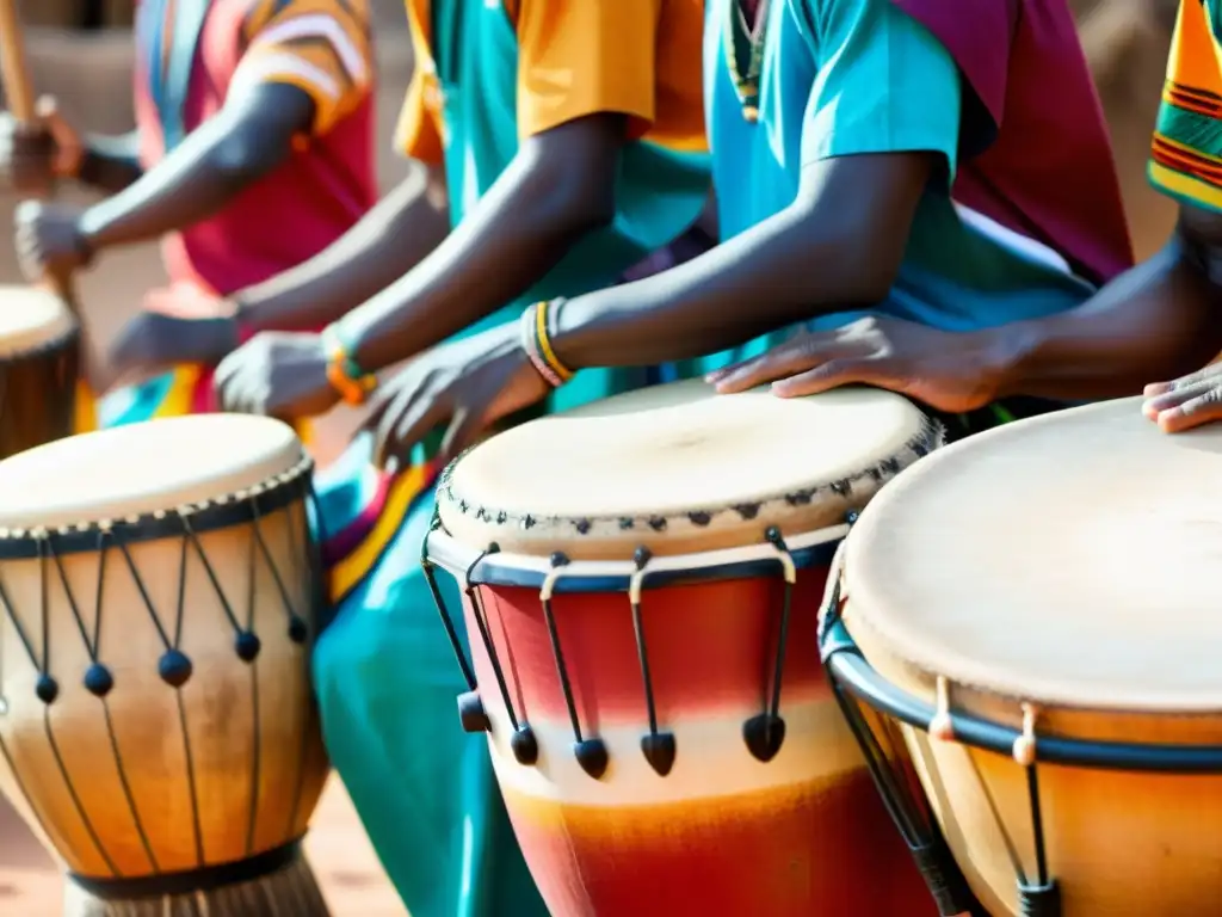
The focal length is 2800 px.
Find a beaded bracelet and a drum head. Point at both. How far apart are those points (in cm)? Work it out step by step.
Beaded bracelet: at (543, 342), depth ≈ 193.3 cm
Drum head: at (680, 469), depth ≈ 173.6 cm
Gap in the image plane ≈ 12.6 cm
Depth gap = 193.3 − 173.6 = 19.7 cm
Distance = √(gap in the image plane² + depth gap²) = √(12.6² + 19.7²) = 23.4 cm
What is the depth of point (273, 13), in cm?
271.8
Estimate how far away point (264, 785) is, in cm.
212.6
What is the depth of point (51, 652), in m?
2.014
